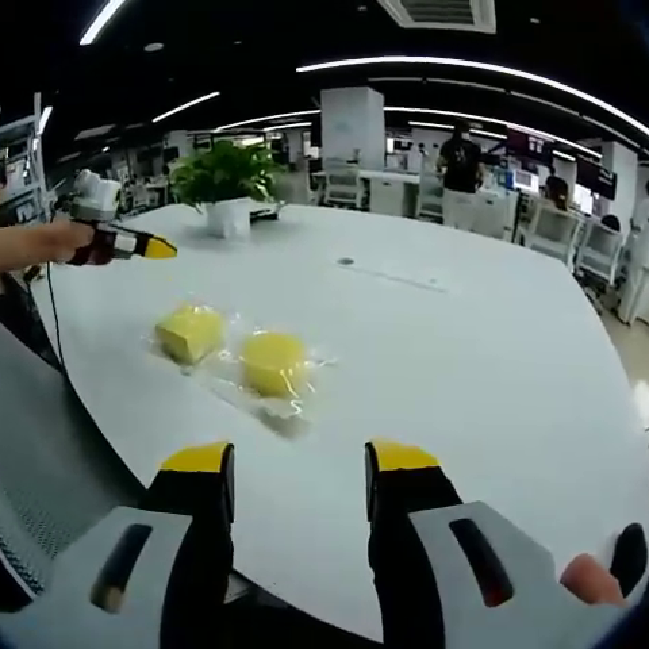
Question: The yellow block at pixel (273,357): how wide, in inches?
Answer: Close to 2.8 in.

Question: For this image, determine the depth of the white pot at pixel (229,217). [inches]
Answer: The camera is 33.2 in from the white pot at pixel (229,217).

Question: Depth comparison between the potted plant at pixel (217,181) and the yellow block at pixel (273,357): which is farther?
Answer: That would be the potted plant.

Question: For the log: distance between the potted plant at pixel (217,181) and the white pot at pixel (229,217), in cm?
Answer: I'd say 13.3 cm.

